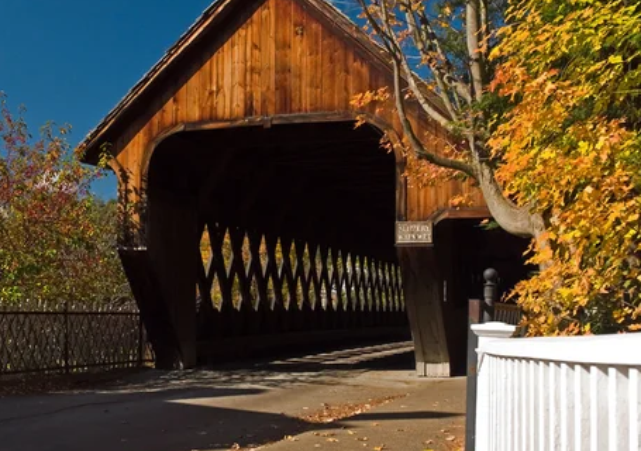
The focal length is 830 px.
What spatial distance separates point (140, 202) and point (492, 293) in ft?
30.5

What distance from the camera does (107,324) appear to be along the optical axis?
15.3 metres

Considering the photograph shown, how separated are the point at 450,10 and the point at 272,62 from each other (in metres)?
4.58

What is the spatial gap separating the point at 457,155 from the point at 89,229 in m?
7.95

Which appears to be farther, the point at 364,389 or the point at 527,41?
the point at 364,389

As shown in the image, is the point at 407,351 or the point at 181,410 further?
the point at 407,351

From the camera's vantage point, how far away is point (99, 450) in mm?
7430

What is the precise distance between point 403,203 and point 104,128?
5.47 metres

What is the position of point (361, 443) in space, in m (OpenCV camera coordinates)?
(0.38, 2.03, 7.71)

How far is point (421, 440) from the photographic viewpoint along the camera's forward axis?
7966 mm

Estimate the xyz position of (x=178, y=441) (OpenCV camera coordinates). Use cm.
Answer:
(-139, 211, 802)

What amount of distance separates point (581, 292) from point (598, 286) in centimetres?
11

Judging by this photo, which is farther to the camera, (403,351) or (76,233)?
(403,351)

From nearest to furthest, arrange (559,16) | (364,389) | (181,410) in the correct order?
1. (559,16)
2. (181,410)
3. (364,389)

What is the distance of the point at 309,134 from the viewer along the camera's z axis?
15747 mm

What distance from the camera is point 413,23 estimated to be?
9.35 m

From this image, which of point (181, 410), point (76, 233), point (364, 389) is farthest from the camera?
point (76, 233)

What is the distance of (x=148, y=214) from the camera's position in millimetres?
14557

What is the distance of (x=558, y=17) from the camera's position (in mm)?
6446

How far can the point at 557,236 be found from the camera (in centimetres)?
593

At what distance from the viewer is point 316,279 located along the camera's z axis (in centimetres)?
2345

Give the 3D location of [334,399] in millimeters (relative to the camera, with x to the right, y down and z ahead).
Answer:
(197, 2452, 11651)

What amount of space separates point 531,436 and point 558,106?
150 inches
